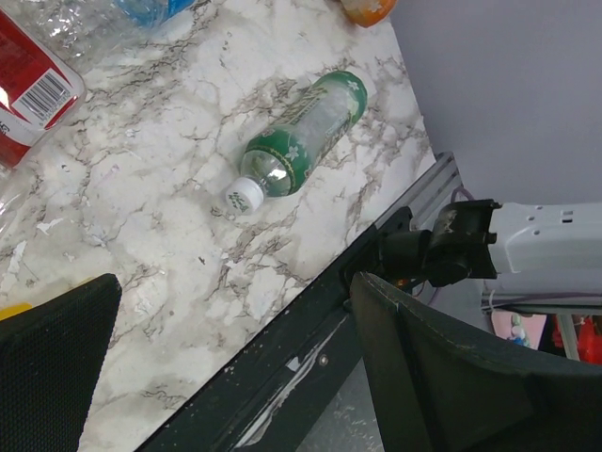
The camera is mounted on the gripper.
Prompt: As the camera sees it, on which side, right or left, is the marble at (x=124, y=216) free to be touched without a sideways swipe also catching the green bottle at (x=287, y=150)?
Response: left

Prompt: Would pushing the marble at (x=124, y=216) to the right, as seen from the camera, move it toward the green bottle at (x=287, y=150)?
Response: yes

